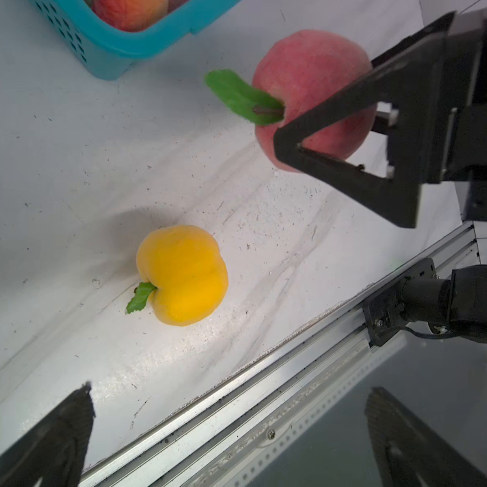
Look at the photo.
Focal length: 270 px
From which side should air be blown at the teal perforated plastic basket at (106, 48) to move it away from the photo's middle, right or left?
=> Right.
To tow the teal perforated plastic basket at (106, 48) further from the centre of the photo, which side of it should the rope be tied to, left or right?
=> Left.
